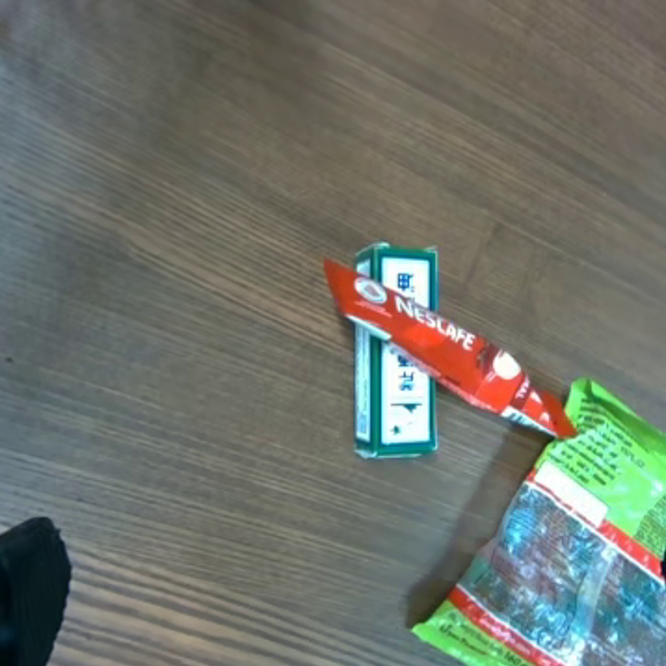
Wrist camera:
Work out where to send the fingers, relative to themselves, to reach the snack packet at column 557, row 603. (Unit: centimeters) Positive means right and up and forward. (9.6, -18.6, 14.5)
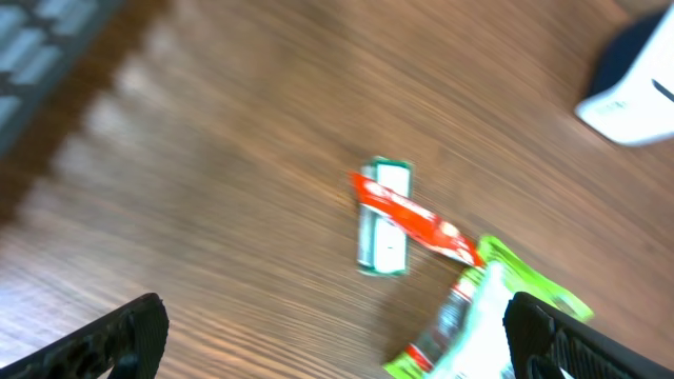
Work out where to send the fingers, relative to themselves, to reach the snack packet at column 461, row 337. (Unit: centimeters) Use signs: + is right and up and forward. (10.1, -15.7, 12.5)
